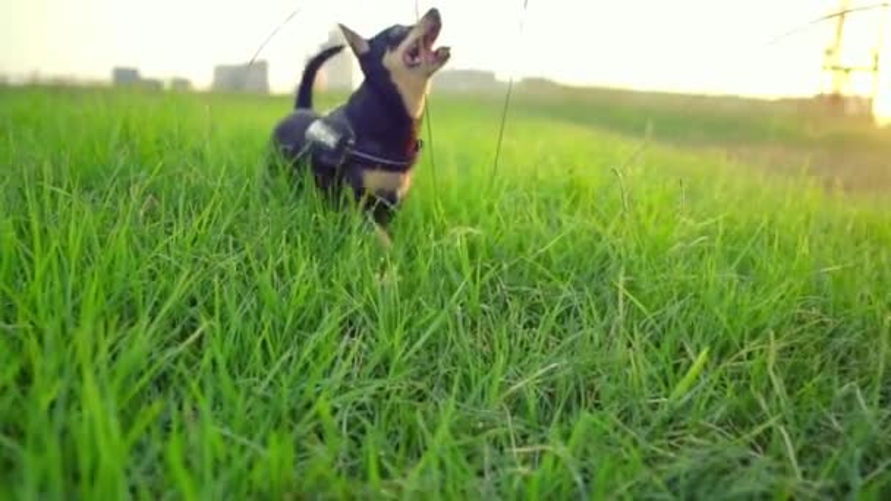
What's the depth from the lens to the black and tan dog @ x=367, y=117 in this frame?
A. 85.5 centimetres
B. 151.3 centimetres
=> B
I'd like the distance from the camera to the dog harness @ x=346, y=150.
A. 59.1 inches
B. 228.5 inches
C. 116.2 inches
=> A
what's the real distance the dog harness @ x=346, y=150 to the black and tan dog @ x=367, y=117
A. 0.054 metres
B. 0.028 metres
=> A
